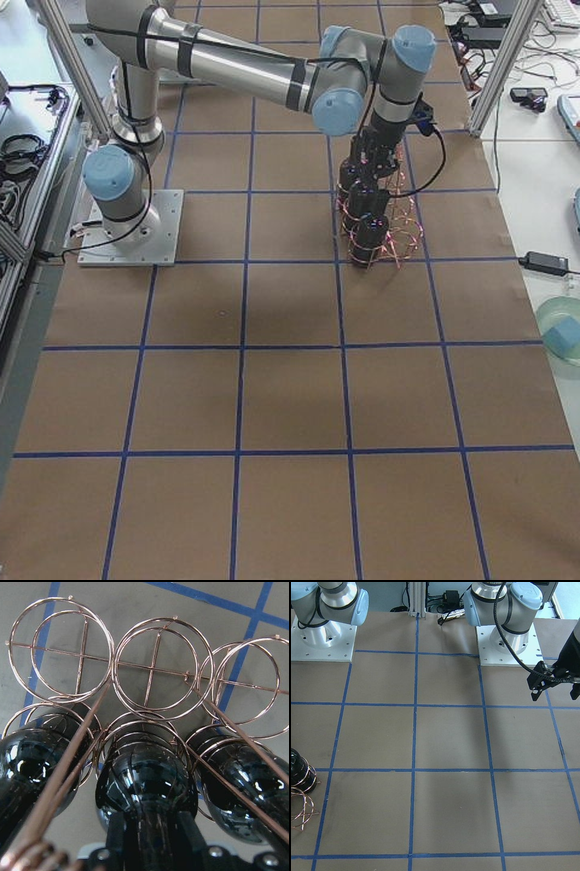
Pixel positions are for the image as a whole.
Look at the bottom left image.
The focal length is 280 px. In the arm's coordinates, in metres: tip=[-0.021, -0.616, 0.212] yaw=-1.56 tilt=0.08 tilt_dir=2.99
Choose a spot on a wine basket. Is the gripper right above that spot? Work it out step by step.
Wine basket: at (62, 641)
Where the gripper would land: (141, 743)
Offset right in the picture ~ -0.096 m
Offset up in the picture ~ 0.130 m
Picture right, in the arm's axes = (cos(yaw), sin(yaw)) = (cos(-1.56), sin(-1.56)) = (0.011, -1.000)
Picture up, in the arm's axes = (-sin(yaw), cos(yaw)) = (1.000, 0.011)
Move = offset right * picture right + offset up * picture up = -0.096 * (0.011, -1.000) + 0.130 * (1.000, 0.011) = (0.129, 0.097) m
Goal = tip + move = (-0.021, -0.616) + (0.129, 0.097) = (0.108, -0.519) m
Length of the move = sqrt(0.129**2 + 0.097**2) = 0.161 m
Lined up (within 0.02 m)? 0.161 >= 0.02, so no
